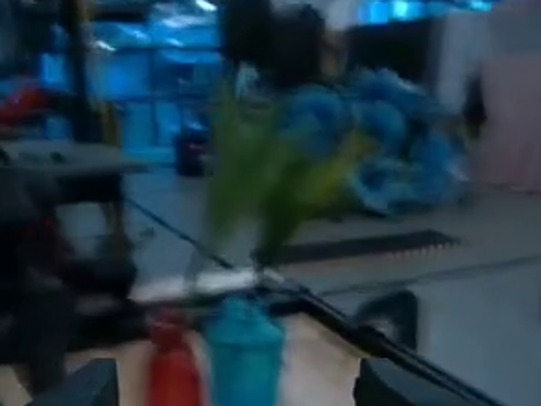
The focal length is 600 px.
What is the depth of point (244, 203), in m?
0.37
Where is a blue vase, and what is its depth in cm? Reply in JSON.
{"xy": [244, 334], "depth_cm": 47.2}
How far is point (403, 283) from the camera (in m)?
3.21
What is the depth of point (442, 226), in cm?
426.9
